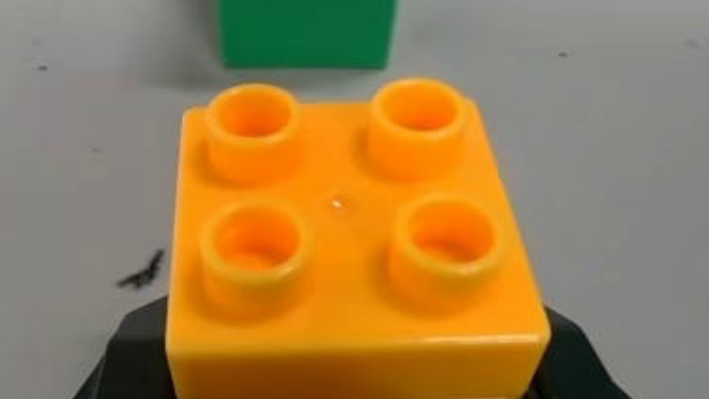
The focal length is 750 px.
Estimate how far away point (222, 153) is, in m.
0.08
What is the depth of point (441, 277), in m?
0.06
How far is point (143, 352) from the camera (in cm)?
7.5
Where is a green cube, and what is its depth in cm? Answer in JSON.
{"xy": [305, 23], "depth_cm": 12.9}
